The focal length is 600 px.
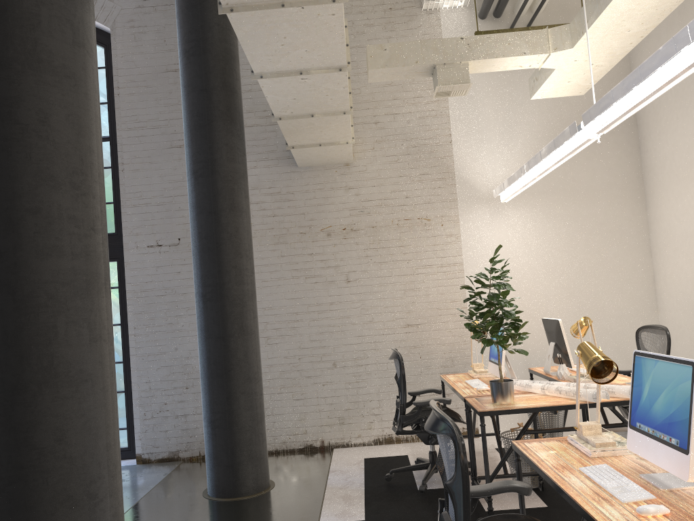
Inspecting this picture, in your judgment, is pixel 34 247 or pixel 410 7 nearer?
pixel 34 247

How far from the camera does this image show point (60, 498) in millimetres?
1926

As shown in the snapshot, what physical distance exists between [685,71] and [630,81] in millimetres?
356

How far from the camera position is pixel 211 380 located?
4983 millimetres

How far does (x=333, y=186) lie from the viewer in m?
6.46

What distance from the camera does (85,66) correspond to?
216cm

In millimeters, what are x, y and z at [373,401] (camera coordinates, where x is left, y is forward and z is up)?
(-282, 6322, -1382)

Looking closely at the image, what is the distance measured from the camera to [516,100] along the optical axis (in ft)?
21.2

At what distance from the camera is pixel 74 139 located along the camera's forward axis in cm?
208

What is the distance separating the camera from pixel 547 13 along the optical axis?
6.50 metres

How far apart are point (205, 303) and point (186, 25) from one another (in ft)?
7.84

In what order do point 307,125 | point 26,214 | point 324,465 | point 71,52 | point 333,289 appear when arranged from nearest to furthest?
1. point 26,214
2. point 71,52
3. point 307,125
4. point 324,465
5. point 333,289

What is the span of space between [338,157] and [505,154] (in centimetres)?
180

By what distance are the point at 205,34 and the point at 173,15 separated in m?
1.82

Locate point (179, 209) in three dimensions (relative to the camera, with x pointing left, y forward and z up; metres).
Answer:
(1.81, 6.49, 0.65)

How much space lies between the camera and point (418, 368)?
633cm

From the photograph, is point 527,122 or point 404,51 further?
point 527,122

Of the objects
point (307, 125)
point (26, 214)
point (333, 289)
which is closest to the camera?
point (26, 214)

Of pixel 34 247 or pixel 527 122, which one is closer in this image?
pixel 34 247

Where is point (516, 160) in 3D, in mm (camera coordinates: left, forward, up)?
(-1815, 6424, 1168)

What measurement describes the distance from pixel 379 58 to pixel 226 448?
10.7ft

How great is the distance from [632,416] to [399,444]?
401 centimetres

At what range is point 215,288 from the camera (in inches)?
197
